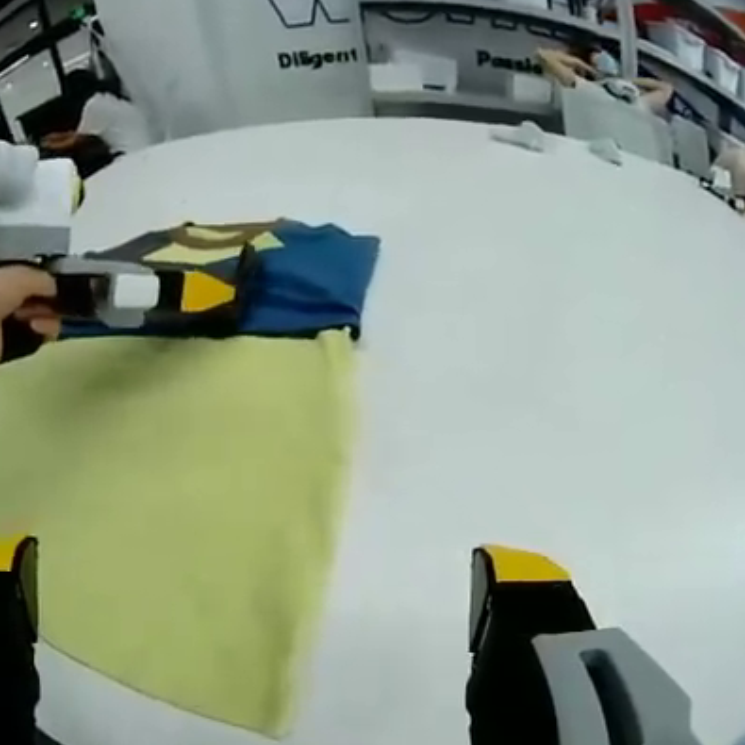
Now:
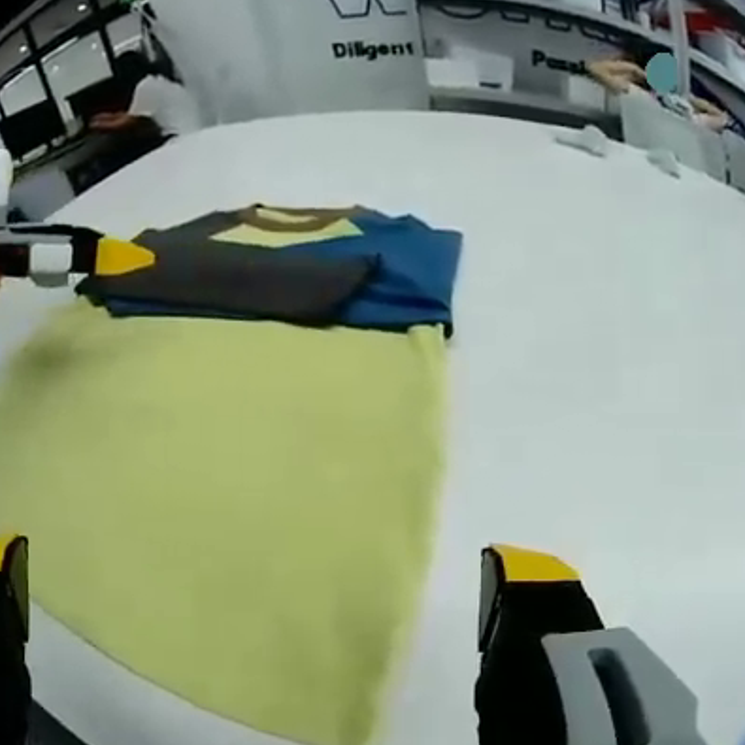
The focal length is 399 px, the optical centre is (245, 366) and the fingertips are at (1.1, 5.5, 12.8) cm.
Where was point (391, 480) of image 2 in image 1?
[296, 477]
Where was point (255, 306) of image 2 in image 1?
[177, 321]
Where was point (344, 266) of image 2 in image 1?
[259, 278]
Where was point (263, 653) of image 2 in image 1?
[188, 639]
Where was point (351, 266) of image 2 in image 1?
[267, 278]
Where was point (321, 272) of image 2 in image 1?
[238, 285]
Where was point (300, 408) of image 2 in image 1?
[214, 414]
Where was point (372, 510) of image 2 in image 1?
[278, 505]
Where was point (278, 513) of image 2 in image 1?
[194, 511]
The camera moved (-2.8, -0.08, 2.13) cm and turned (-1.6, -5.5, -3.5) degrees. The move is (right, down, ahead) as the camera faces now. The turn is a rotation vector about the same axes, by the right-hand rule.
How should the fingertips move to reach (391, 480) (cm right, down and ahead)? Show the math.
Same point in image 1: (296, 477)
Lens distortion: too large to triangulate
Depth by eye ≈ 18.0 cm
Right of the camera ≈ 7.1 cm
Down from the camera ≈ 5.6 cm
Offset = (right, down, depth) - fingertips = (7.1, 5.6, 18.0) - (1.1, 5.5, 12.8) = (6.0, 0.1, 5.2) cm
Is that point where the fingertips would close? no
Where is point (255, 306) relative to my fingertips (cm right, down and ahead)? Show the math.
Same point in image 1: (177, 321)
Lens distortion: small
Without the rotation = (177, 321) rotated by (1.6, 5.5, 3.5) degrees = (219, 307)
Shift in x = 219 - 255 = -36 px
Pixels from centre = 219 - 245 = -26 px
Depth = (focal length × move right - pixels from centre × move ahead) / shift = (399 × (-2.8) - (-26) × 2.13) / (-36) = (-1117.2 - (-55.38)) / (-36) = -1061.82 / (-36) = 29.5 cm
Right of the camera = (x - centre x) × depth / focal length = (255 - 245) × 29.5 / 399 = 0.7 cm
Down from the camera = (y - centre y) × depth / focal length = (306 - 366) × 29.5 / 399 = -4.4 cm
Offset = (right, down, depth) - fingertips = (0.7, -4.4, 29.5) - (1.1, 5.5, 12.8) = (-0.4, -9.9, 16.7) cm
Is that point where the fingertips would close? no
